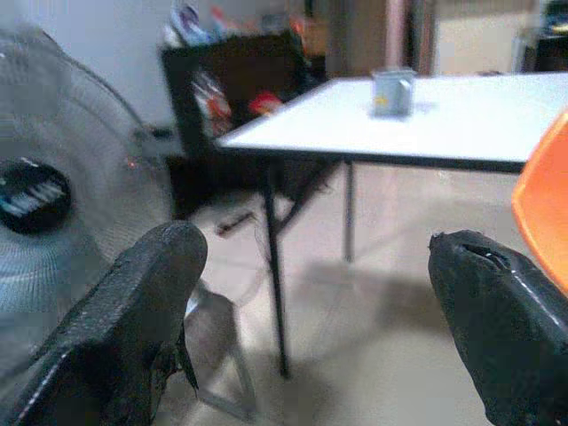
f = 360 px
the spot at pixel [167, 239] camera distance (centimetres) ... 8.4
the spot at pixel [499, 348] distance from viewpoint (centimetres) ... 7.0
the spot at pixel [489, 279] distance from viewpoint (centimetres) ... 7.2
